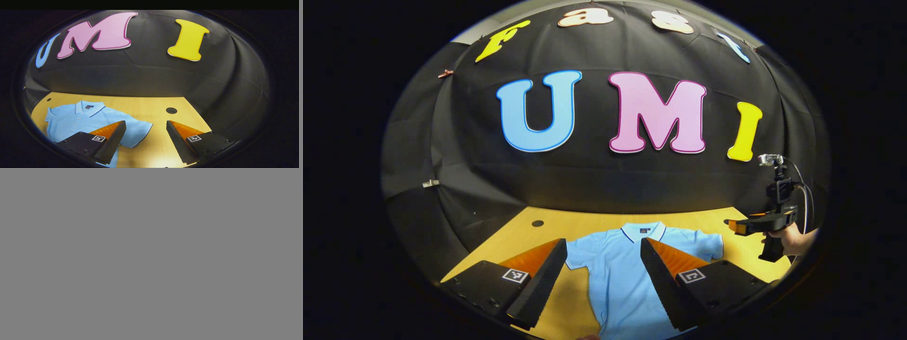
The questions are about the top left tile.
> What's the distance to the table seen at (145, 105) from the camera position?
39.5 cm
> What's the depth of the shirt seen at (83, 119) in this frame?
20.5 cm
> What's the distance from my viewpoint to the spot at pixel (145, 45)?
28.5 cm
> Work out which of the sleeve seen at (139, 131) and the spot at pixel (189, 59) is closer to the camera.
the sleeve seen at (139, 131)
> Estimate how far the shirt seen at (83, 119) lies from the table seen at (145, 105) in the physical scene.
33.4 cm
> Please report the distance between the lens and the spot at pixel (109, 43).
24.7 cm
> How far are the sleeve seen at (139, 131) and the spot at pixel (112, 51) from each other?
37.8 cm
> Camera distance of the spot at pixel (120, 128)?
10.4 cm
